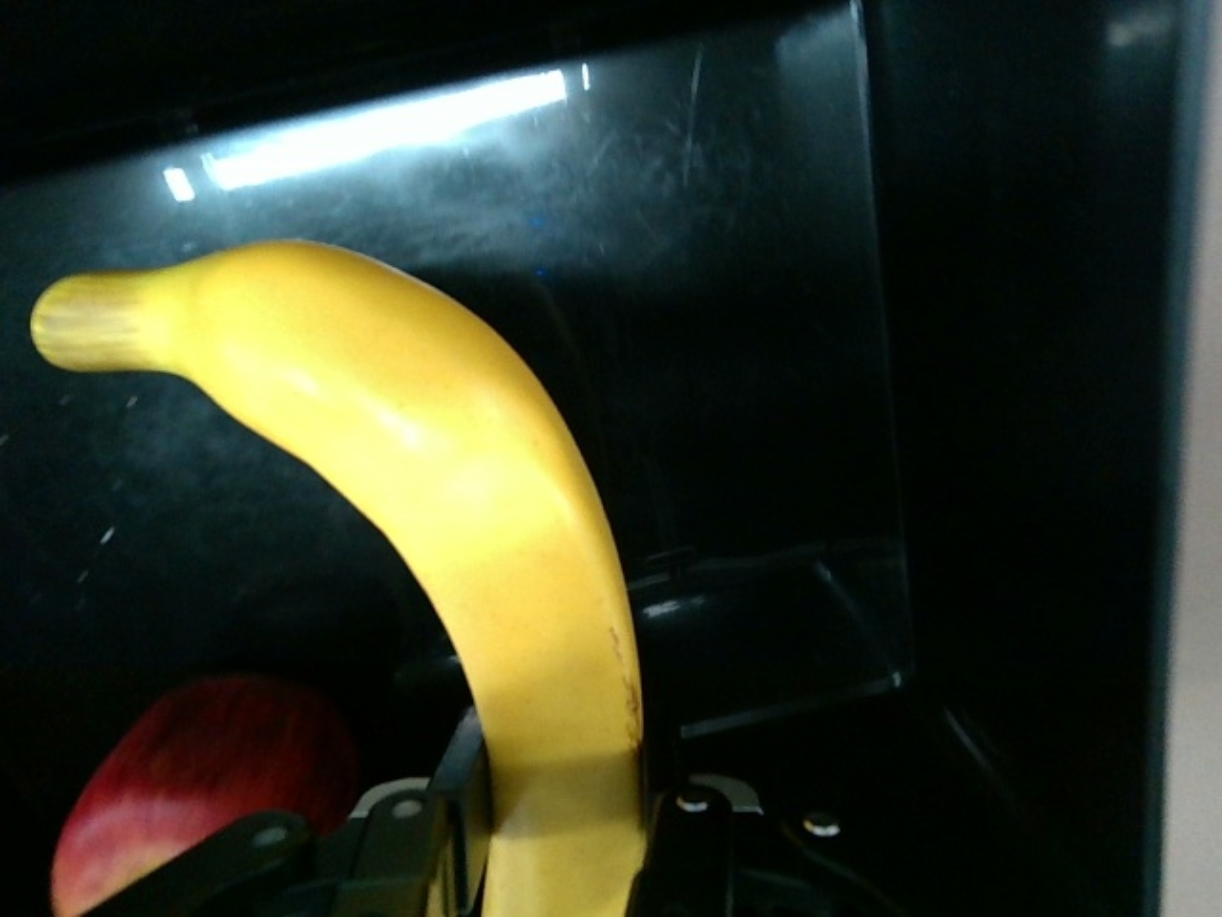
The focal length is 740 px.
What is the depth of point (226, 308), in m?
0.125
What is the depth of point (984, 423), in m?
0.171
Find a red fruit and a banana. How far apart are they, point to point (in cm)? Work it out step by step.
Red fruit: at (231, 746), depth: about 18.6 cm
Banana: at (337, 354), depth: about 12.3 cm
Difference in the image plane: about 10.3 cm
Depth difference = 18.6 - 12.3 = 6.3 cm
Straight-line distance = sqrt(difference in the image plane^2 + depth difference^2) = sqrt(10.3^2 + 6.3^2) = 12.1 cm
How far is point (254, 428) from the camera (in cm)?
13.1
